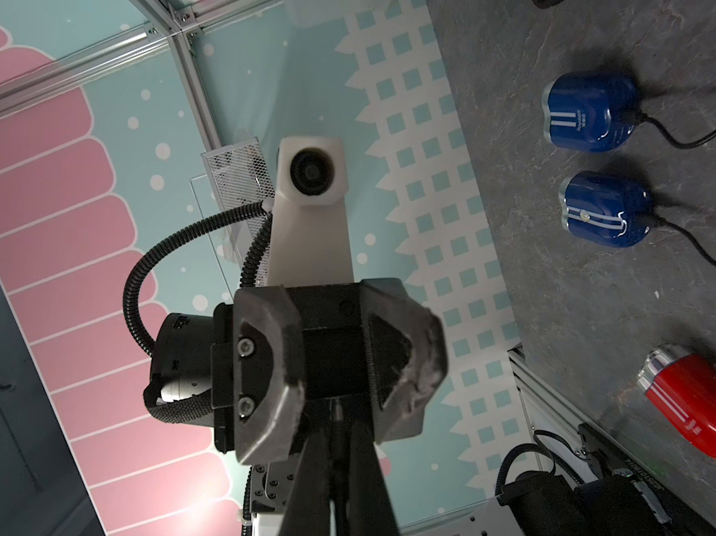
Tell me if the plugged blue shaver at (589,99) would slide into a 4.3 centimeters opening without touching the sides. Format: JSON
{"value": false}
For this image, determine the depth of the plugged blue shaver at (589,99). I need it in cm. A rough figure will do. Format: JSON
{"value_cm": 26}
